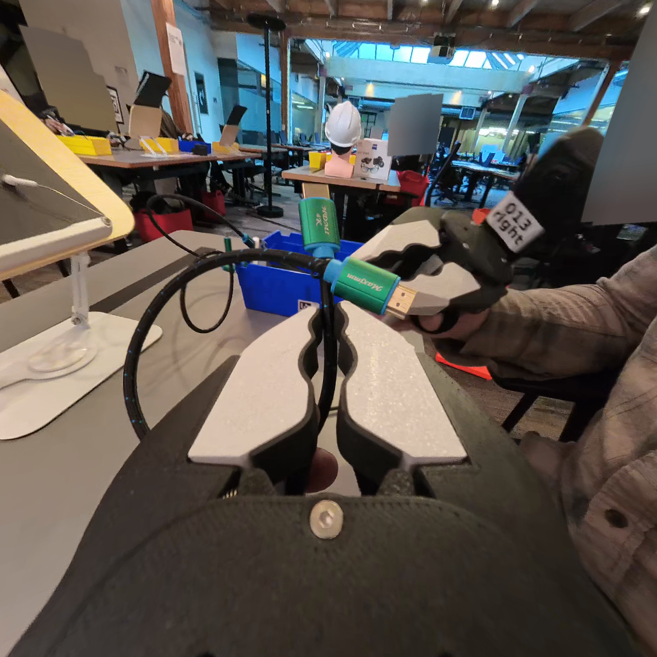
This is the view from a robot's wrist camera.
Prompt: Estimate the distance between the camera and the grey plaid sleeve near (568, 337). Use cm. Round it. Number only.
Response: 30

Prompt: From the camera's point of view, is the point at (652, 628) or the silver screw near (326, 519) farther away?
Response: point at (652, 628)

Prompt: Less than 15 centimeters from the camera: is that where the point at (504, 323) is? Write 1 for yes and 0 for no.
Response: 0

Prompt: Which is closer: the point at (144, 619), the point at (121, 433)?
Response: point at (144, 619)

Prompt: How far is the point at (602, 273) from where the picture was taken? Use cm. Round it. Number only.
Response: 204

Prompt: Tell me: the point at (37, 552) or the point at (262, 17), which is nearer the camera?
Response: point at (37, 552)

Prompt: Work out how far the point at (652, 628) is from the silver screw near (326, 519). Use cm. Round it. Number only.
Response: 30

